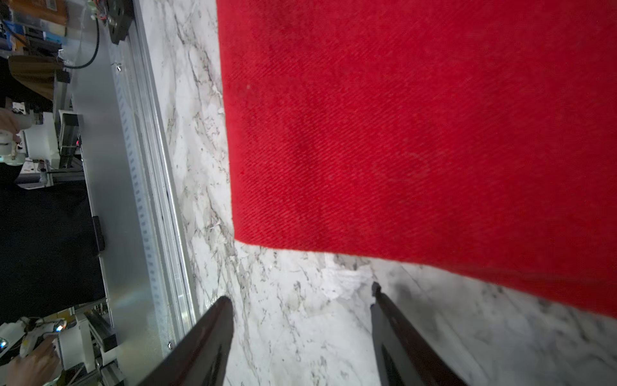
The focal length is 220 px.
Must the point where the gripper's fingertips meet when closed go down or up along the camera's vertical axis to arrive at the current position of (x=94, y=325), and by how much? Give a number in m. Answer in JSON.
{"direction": "down", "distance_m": 0.303}

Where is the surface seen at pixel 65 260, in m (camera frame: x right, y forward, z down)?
(-0.783, 0.715, 0.226)

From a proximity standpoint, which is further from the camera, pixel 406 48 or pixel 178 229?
pixel 178 229

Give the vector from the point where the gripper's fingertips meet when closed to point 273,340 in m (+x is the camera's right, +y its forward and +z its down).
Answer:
(-0.020, 0.060, 0.052)

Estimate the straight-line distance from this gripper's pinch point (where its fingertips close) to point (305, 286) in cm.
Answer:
3.8

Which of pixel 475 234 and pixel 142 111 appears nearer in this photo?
pixel 475 234

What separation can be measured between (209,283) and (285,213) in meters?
0.157

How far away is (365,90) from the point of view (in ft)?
0.273

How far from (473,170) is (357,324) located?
0.290ft

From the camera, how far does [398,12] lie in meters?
0.079

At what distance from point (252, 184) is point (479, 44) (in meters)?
0.094

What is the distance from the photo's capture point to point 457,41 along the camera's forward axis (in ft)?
0.235

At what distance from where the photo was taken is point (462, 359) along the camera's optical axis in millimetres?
86

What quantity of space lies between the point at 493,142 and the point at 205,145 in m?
0.186

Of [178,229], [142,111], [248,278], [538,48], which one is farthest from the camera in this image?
[142,111]

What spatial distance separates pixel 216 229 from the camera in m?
0.187

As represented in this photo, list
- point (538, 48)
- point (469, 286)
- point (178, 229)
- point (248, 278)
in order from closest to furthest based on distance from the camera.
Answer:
point (538, 48) → point (469, 286) → point (248, 278) → point (178, 229)

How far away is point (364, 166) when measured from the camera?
8.1 centimetres

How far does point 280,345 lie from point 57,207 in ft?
3.302

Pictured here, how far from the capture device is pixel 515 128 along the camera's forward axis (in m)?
0.065

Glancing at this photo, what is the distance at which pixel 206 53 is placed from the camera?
0.171 metres

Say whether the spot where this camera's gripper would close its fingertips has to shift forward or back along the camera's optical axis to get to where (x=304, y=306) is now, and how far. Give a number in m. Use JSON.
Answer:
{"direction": "forward", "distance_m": 0.039}

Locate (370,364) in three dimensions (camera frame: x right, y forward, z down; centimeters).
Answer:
(3.6, 11.1, 8.5)

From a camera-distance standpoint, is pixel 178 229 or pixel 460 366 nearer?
pixel 460 366

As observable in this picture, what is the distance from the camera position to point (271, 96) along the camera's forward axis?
9.6cm

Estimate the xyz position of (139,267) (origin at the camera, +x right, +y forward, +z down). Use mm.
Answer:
(-244, 327, 113)

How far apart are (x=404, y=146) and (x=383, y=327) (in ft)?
0.211
